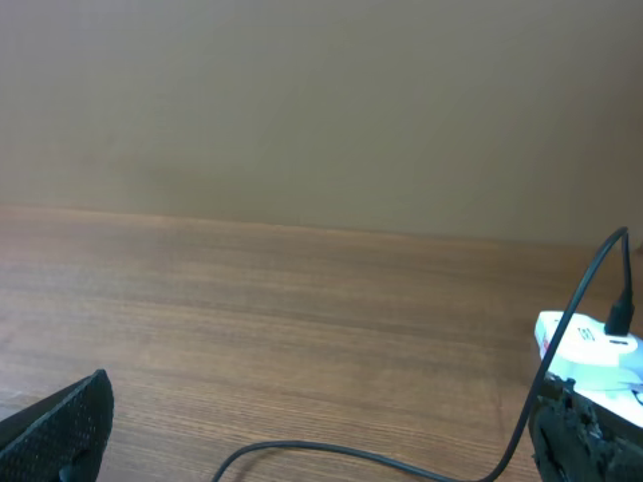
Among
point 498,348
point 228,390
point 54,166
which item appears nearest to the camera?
point 228,390

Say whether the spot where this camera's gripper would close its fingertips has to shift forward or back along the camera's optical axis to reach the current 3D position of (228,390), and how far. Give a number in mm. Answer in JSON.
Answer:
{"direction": "forward", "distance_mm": 256}

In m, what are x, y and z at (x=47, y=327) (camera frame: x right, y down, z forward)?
(-0.269, 0.085, 0.424)

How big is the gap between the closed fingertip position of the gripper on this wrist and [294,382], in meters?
0.278

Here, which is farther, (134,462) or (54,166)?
(54,166)

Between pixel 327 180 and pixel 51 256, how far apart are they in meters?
0.378

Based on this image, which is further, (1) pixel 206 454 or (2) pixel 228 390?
(2) pixel 228 390

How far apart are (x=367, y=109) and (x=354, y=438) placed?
15.90 inches

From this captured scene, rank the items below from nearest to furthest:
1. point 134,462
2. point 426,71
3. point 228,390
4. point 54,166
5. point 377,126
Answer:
1. point 134,462
2. point 228,390
3. point 426,71
4. point 377,126
5. point 54,166

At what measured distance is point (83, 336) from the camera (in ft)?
1.349

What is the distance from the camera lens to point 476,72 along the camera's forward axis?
52.2cm

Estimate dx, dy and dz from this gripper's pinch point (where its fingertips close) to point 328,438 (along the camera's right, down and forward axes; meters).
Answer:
(0.005, 0.106, 0.214)

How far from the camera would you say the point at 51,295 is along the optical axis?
47.7cm

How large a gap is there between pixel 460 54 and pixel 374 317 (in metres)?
0.331

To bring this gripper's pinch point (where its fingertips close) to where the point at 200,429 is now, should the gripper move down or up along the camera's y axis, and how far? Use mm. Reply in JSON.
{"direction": "down", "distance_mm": 102}

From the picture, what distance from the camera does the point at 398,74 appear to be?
1.767 feet

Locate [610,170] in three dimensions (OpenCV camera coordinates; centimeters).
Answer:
(36.6, -8.9, 54.6)

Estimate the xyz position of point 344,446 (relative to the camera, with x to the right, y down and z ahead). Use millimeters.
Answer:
(16, 144, 303)

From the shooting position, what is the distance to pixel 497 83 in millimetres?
523

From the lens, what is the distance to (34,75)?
2.051 ft

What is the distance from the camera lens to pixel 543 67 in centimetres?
50.8

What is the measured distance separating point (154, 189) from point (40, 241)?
170mm

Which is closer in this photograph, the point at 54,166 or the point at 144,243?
the point at 144,243

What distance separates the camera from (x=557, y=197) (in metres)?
0.571

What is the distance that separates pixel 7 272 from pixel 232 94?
1.169 feet

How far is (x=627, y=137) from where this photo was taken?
1.723 feet

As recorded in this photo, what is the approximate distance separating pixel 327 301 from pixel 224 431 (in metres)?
0.187
